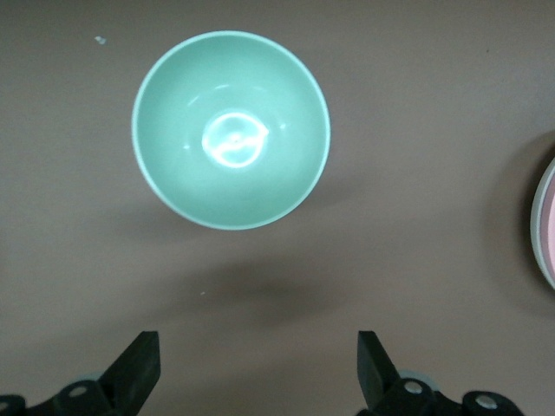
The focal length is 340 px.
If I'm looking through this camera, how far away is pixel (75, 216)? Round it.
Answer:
about 11 inches
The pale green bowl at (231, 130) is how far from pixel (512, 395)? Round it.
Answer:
about 15 inches
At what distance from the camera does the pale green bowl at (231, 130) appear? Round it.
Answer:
about 11 inches
